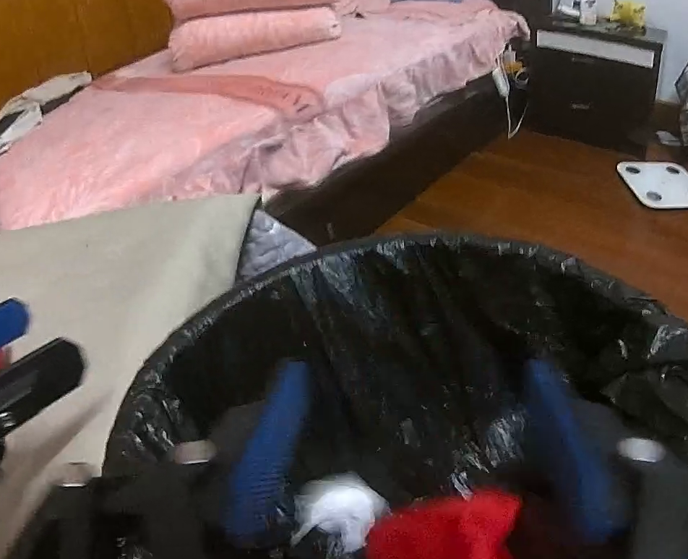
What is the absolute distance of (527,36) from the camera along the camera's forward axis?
152.1 cm

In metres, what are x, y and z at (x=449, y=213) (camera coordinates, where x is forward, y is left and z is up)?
(1.267, -0.306, 0.192)

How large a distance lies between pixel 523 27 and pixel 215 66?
123.4 cm

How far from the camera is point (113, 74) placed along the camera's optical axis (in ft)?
5.78

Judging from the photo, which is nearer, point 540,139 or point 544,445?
point 544,445

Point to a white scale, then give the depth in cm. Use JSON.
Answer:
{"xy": [662, 183], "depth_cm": 119.5}

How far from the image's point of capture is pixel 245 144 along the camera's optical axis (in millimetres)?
851

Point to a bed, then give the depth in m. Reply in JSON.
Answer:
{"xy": [243, 124], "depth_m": 0.853}

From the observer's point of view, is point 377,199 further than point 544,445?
Yes

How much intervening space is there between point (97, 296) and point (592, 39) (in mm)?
1630

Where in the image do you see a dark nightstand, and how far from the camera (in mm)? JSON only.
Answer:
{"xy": [597, 74], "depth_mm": 1282}

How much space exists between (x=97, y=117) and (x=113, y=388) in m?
1.14

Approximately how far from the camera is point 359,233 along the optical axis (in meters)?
1.19

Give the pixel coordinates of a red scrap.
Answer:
[444,544]

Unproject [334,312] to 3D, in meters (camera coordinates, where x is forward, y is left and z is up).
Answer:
(0.341, 0.007, -0.025)

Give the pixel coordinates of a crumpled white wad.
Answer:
(337, 512)

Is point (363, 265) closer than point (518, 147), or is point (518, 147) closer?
point (363, 265)

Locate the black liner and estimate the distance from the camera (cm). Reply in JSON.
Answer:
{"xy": [668, 356], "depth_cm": 19.2}

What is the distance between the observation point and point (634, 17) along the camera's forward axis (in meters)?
1.22

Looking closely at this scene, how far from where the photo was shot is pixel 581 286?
0.863 feet

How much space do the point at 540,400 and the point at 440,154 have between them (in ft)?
4.43

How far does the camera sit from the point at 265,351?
0.33m

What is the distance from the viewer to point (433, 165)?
1343 millimetres
